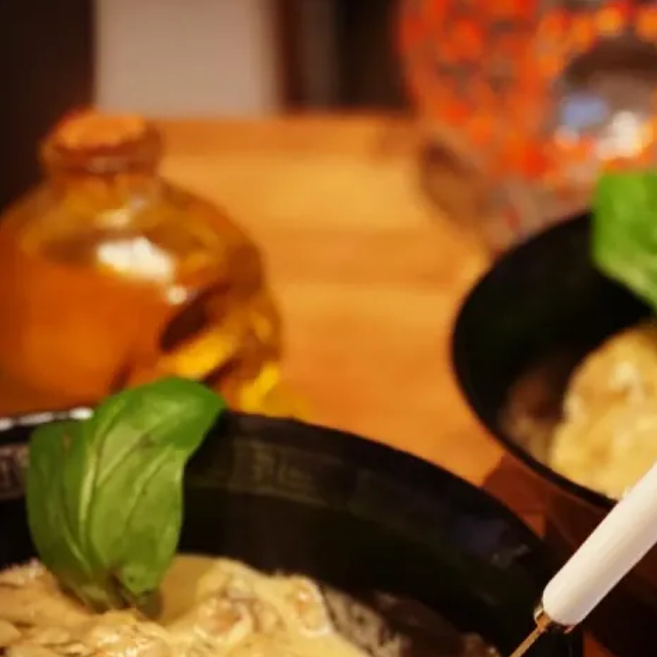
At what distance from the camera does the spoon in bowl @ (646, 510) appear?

49.1 centimetres

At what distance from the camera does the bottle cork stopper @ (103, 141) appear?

62.4 centimetres

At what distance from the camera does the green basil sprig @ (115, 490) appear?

55.6 centimetres

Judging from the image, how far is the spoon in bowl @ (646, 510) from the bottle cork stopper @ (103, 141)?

21.6 centimetres

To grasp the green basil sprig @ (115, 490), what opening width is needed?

3.8 centimetres

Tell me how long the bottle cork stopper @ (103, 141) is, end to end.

2.8 centimetres

